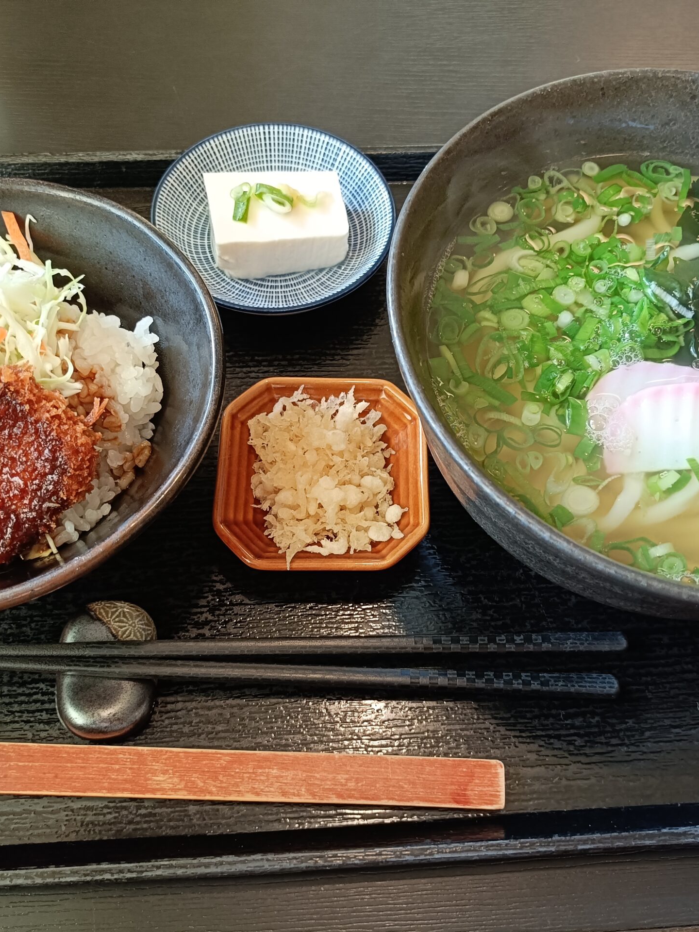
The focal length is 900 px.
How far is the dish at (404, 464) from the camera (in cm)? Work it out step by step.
Opposite edges: (217, 474), (427, 474)
Actual size ≈ 7.5 cm
Size in pixels = 427 - 217 = 210 px
Depth = focal length · actual size / size in pixels = 900 · 7.5 / 210 = 32.1 cm
